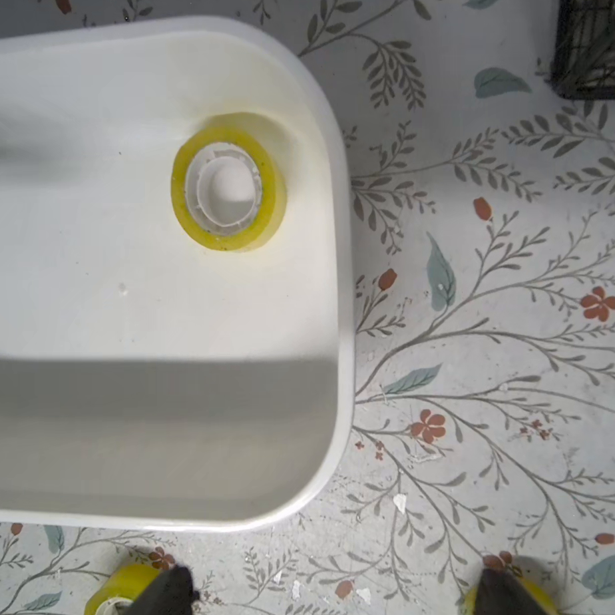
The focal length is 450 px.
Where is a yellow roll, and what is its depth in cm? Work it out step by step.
Location: (235, 223)
Edge pixels: (171, 188), (285, 188)
Apparent size = 285 - 171 = 114 px
True size ≈ 5.0 cm
Depth = focal length * true size / apparent size = 450 * 5.0 / 114 = 19.7 cm
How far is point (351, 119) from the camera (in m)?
0.202
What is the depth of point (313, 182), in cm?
20.6
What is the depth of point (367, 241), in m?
0.209
